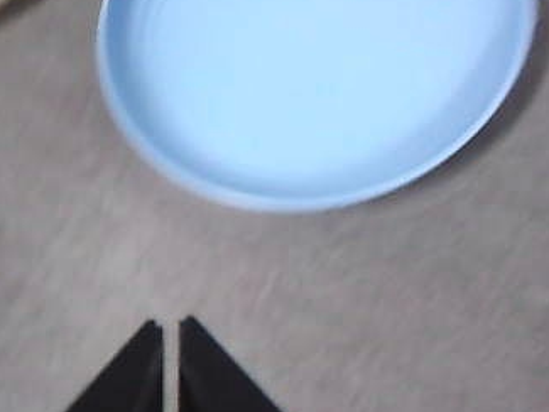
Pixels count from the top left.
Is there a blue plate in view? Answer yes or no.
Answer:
yes
